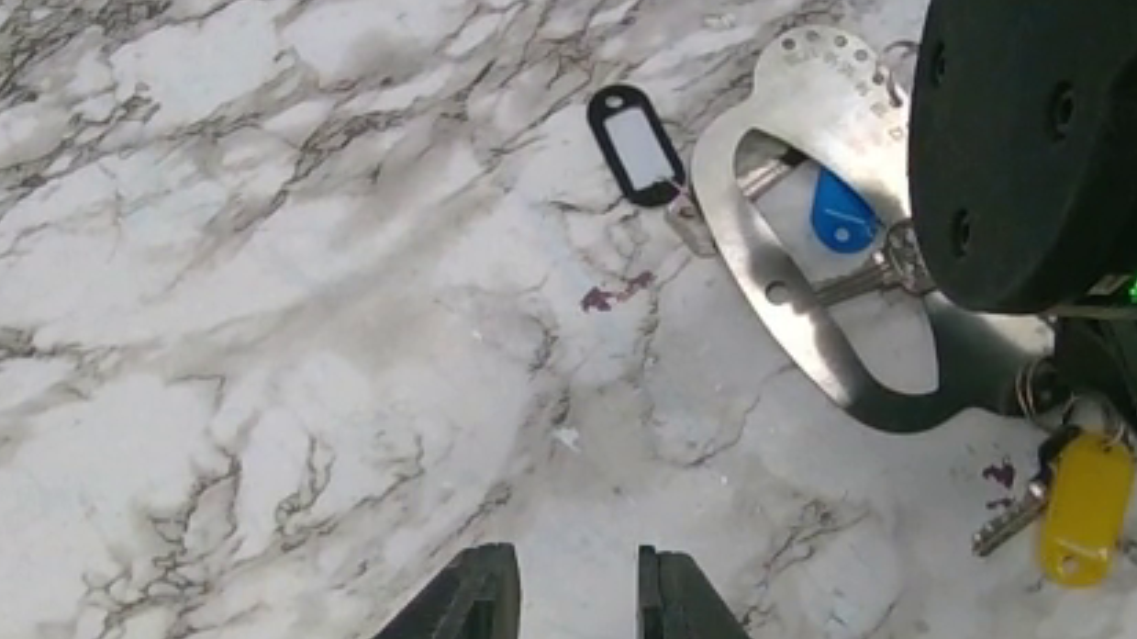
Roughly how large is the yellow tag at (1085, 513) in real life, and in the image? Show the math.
Actual size ≈ 4.4 cm
Endpoints: (1071, 584), (1101, 439)
Size in pixels = √((1101 − 1071)² + (584 − 439)²) = 148 px
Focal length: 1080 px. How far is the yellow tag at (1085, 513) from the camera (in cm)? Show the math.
Depth = focal length × actual size ÷ size in pixels = 1080 × 4.4 ÷ 148 = 32.1 cm
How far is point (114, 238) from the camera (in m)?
0.347
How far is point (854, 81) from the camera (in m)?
0.368
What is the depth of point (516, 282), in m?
0.346
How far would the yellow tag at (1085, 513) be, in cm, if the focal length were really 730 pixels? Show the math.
Depth = focal length × actual size ÷ size in pixels = 730 × 4.4 ÷ 148 = 21.7 cm
